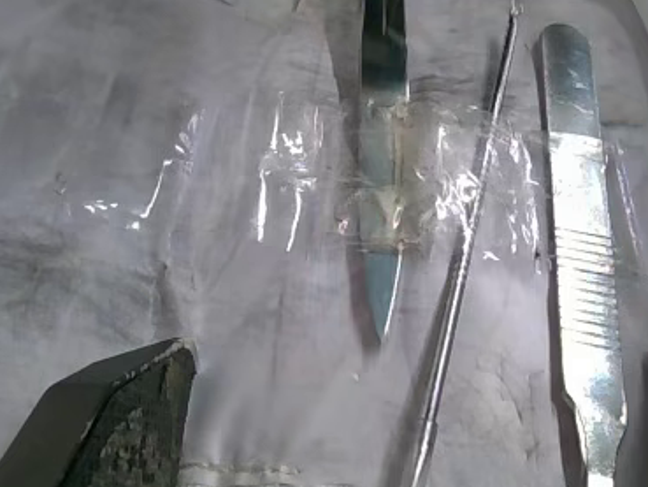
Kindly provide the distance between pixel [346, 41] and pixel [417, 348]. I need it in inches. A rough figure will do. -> 3
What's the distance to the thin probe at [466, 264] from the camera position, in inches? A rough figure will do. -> 4
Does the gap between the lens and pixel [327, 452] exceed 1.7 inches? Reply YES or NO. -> YES
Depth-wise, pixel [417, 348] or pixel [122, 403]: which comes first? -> pixel [122, 403]
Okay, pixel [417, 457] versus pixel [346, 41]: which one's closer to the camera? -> pixel [417, 457]
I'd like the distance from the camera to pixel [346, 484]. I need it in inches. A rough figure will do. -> 3
